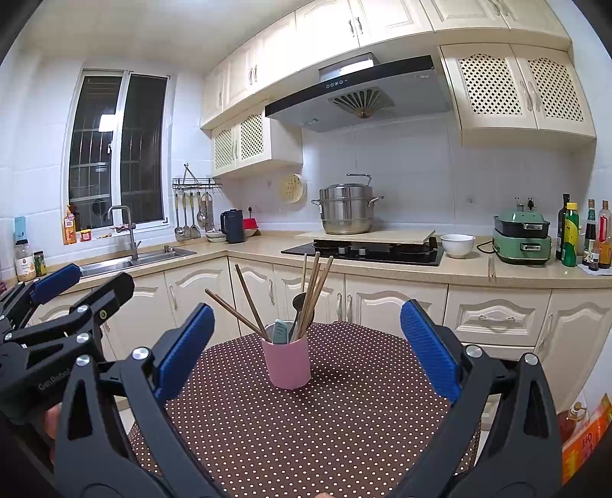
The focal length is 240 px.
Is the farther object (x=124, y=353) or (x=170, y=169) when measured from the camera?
(x=170, y=169)

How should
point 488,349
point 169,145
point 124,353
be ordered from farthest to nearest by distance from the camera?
point 169,145 → point 124,353 → point 488,349

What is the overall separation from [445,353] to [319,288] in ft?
1.046

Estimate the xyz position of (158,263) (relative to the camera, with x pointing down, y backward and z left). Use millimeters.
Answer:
(143, -1076, 797)

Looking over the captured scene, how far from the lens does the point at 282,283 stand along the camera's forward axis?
113.2 centimetres

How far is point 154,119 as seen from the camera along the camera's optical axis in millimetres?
1471

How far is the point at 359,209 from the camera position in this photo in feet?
3.642

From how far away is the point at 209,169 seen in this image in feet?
6.072

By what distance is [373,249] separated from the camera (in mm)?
1038

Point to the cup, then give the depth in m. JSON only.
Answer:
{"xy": [286, 362], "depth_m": 0.356}

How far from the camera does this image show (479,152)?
3.064 feet

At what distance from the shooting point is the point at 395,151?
49.06 inches

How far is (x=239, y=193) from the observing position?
2096mm

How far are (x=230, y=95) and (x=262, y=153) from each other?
55.2 cm

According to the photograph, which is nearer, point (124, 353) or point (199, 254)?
point (124, 353)

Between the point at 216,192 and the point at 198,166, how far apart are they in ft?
0.938

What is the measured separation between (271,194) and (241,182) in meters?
0.405

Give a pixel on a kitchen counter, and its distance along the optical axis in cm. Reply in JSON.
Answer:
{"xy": [402, 269], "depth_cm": 77.5}

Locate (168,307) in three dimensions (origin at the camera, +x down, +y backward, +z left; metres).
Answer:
(0.380, -1.074, 0.753)
